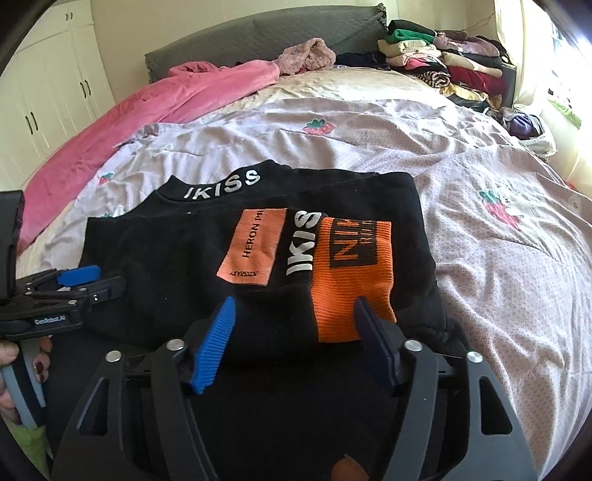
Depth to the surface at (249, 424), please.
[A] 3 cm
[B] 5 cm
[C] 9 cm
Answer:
[C]
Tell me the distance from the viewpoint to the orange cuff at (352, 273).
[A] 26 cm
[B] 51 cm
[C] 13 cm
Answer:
[C]
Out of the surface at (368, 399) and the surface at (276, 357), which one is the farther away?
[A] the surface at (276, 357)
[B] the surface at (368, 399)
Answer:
[A]
